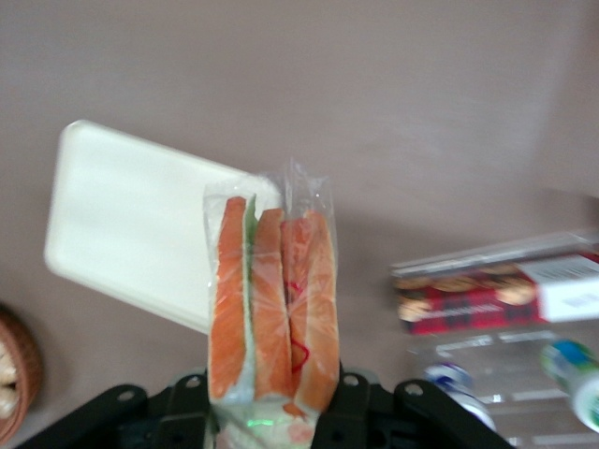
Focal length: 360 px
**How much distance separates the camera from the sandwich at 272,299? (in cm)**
12.3 cm

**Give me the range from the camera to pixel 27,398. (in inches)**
24.9 in

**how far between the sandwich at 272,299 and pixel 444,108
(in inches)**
17.3 in

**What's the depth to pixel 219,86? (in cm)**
53.1 cm

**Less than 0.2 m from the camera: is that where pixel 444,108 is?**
no

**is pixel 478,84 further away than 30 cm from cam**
yes

